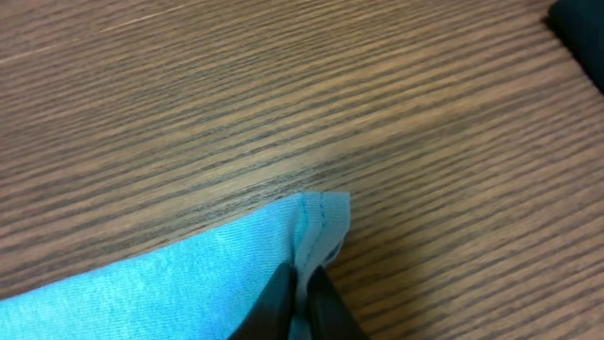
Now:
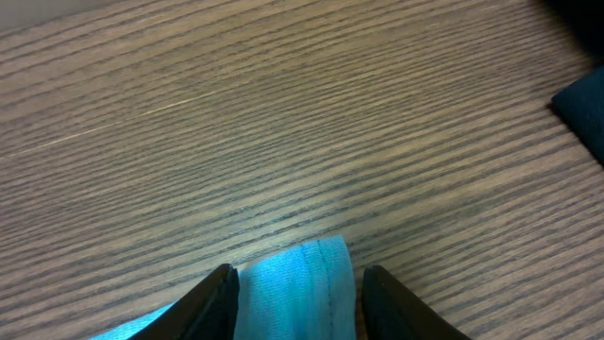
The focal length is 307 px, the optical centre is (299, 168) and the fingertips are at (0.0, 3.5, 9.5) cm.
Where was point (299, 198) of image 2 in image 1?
[277, 117]
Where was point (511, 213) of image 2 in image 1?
[496, 130]
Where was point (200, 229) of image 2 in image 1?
[171, 150]
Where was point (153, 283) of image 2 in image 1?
[123, 205]
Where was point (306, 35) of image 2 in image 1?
out of view
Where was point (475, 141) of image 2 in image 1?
[464, 57]
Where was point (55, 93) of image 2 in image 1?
out of view
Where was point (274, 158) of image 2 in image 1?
[249, 76]
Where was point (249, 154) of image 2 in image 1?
[223, 72]
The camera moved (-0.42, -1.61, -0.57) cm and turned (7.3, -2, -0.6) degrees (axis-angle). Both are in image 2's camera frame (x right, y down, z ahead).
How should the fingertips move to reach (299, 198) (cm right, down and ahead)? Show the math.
Same point in image 1: (277, 117)
Lens distortion: small
Without the rotation = (277, 117) rotated by (-7.3, 2, 0.6) degrees = (288, 156)
Parallax in y = 156 - 198 = -42 px
Pixels from centre = 156 - 168 = -12 px
Depth = (focal length · move down - pixels from centre · move ahead) / parallax = (307 · (-1.61) - (-12) · (-0.57)) / (-42) = (-494.27 - 6.84) / (-42) = -501.11 / (-42) = 11.9 cm
Right of the camera = (x - centre x) · depth / focal length = (299 - 299) · 11.9 / 307 = 0.0 cm
Down from the camera = (y - centre y) · depth / focal length = (198 - 168) · 11.9 / 307 = 1.2 cm
From the fingertips = (right, down, depth) - fingertips = (0.0, 1.2, 11.9) - (0.0, 3.5, 9.5) = (0.0, -2.3, 2.4) cm
Would closing now pinch that exact spot? no
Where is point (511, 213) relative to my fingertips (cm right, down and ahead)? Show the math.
Same point in image 1: (496, 130)
Lens distortion: small
Without the rotation = (496, 130) rotated by (-7.3, 2, 0.6) degrees = (510, 171)
Parallax in y = 171 - 213 = -42 px
Pixels from centre = 171 - 168 = 3 px
Depth = (focal length · move down - pixels from centre · move ahead) / parallax = (307 · (-1.61) - 3 · (-0.57)) / (-42) = (-494.27 - (-1.71)) / (-42) = -492.56 / (-42) = 11.7 cm
Right of the camera = (x - centre x) · depth / focal length = (511 - 299) · 11.7 / 307 = 8.1 cm
Down from the camera = (y - centre y) · depth / focal length = (213 - 168) · 11.7 / 307 = 1.7 cm
From the fingertips = (right, down, depth) - fingertips = (8.1, 1.7, 11.7) - (0.0, 3.5, 9.5) = (8.1, -1.8, 2.2) cm
Would closing now pinch that exact spot? no
